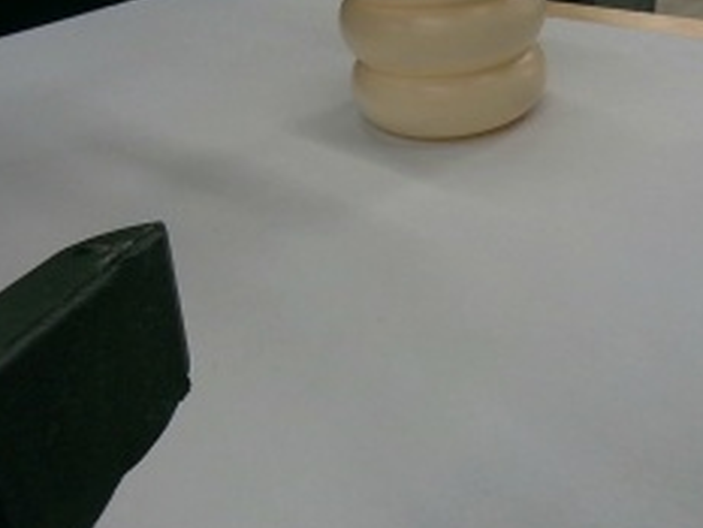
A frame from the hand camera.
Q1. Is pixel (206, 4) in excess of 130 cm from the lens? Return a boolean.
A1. false

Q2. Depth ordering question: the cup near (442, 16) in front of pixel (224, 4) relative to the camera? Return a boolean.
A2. true

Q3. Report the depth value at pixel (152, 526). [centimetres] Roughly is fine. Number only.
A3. 18

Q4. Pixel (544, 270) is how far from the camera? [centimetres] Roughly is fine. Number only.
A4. 23

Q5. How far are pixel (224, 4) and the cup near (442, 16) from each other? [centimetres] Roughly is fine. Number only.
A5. 39

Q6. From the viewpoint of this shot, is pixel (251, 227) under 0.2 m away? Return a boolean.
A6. false

